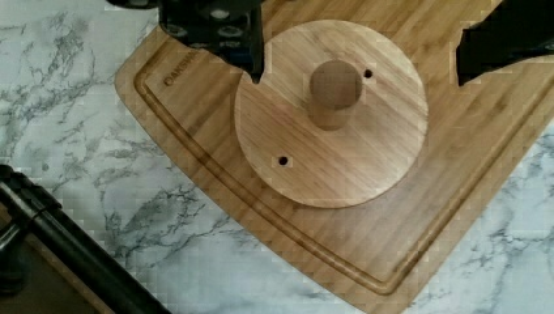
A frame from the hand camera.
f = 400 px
Prompt: How far does the spot at pixel (x=82, y=114) lie from the point of view of this shot (cm)? Just the number.
Response: 35.9

Prompt: How far does the spot at pixel (x=288, y=38) lie from the point of view of this shot (cm)? Just the number.
Response: 30.9

Prompt: How far does the spot at pixel (x=354, y=198) lie from the point of view of this shot (cm)? Just the number.
Response: 29.0

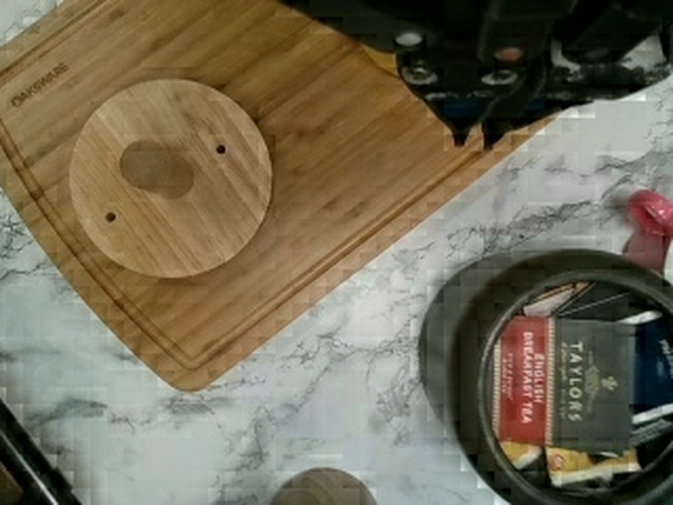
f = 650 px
Prompt: How far does the spot at pixel (x=64, y=177) lie from the point of view of this shot (cm)? Just the number.
Response: 49.5

Prompt: How far does the spot at pixel (x=148, y=68) lie from the point of view of this shot (cm)? Just the number.
Response: 49.7

Prompt: How far does the spot at pixel (x=211, y=375) lie from the point of view of this shot (cm)? Just the number.
Response: 49.1

